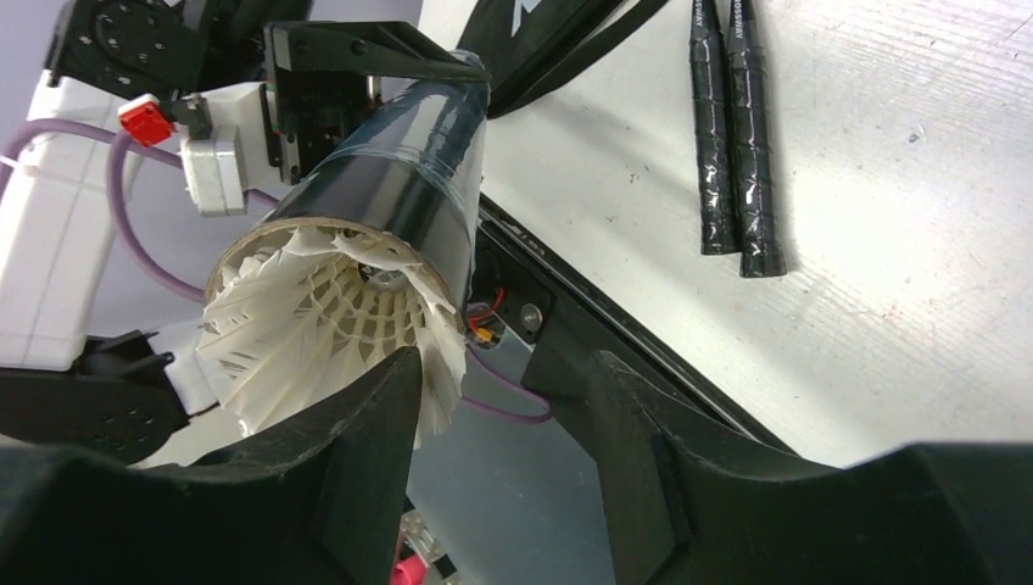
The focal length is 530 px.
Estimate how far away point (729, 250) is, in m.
0.383
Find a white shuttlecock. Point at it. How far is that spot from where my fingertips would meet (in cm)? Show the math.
Where the fingertips would meet: at (501, 356), depth ≈ 14.9 cm
White shuttlecock: at (328, 299), depth ≈ 16.4 cm
Forward = object depth − fingertip depth = 16.4 − 14.9 = 1.5 cm
Right of the fingertips ≈ -5.4 cm
Down from the fingertips ≈ -1.6 cm
Straight-line distance = √(forward² + right² + down²) = √(1.5² + (-5.4)² + (-1.6)²) = 5.8 cm
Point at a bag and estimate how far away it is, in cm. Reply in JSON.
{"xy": [525, 35], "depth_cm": 49.8}
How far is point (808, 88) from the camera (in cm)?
34.8
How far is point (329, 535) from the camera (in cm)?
7.2
